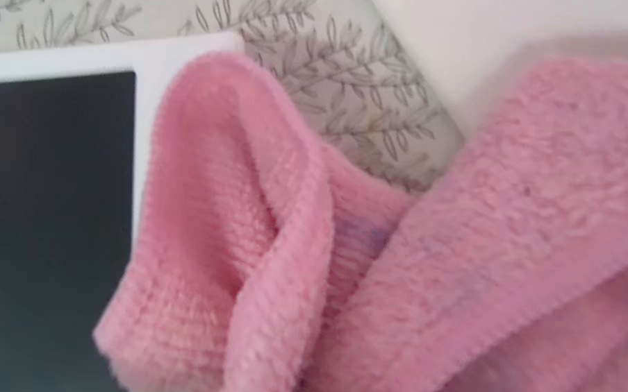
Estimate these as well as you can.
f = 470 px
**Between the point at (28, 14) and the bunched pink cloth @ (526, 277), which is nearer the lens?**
the bunched pink cloth @ (526, 277)

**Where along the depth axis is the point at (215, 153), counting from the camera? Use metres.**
0.099 metres

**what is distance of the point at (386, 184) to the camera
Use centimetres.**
10.6 centimetres

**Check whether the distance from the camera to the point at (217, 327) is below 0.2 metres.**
yes

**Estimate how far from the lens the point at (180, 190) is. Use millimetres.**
94 millimetres

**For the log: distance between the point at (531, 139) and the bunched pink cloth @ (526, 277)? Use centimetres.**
2.5 centimetres

